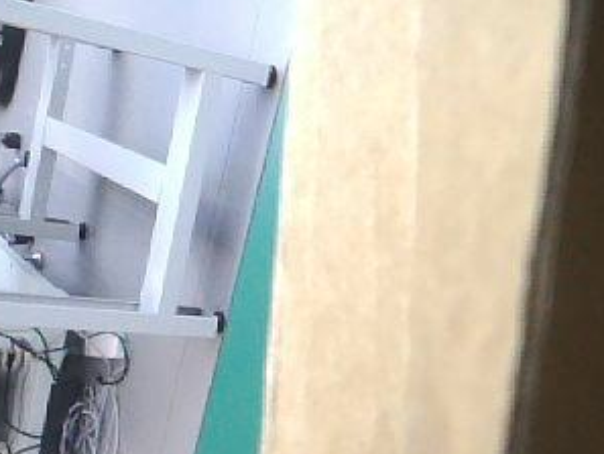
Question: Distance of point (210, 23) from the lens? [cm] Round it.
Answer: 213cm.

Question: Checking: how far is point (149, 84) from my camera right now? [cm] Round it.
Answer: 229cm.

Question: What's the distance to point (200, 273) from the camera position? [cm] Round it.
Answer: 209cm.

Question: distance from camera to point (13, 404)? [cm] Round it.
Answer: 248cm.

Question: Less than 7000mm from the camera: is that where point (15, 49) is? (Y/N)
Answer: Y.

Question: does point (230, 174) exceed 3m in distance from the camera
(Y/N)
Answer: N.

